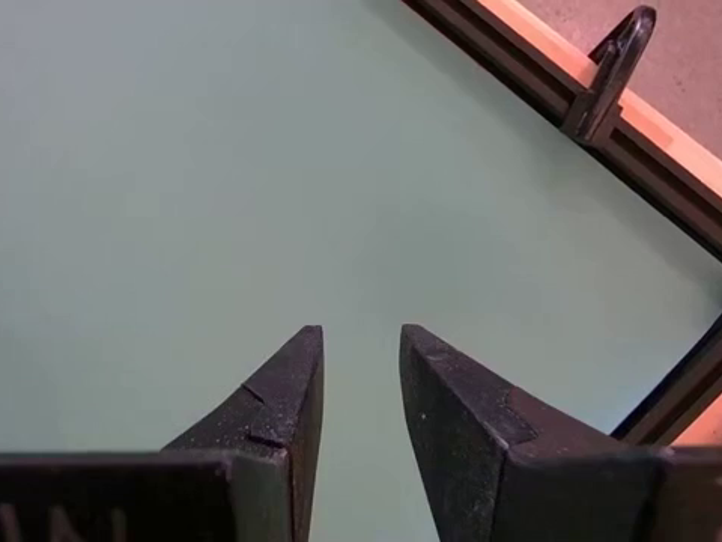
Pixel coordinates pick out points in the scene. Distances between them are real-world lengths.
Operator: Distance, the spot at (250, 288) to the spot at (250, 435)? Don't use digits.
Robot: twenty-five centimetres
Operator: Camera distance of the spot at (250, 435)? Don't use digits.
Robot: six centimetres
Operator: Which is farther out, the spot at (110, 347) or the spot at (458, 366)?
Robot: the spot at (110, 347)
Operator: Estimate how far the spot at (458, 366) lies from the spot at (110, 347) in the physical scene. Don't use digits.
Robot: thirty centimetres
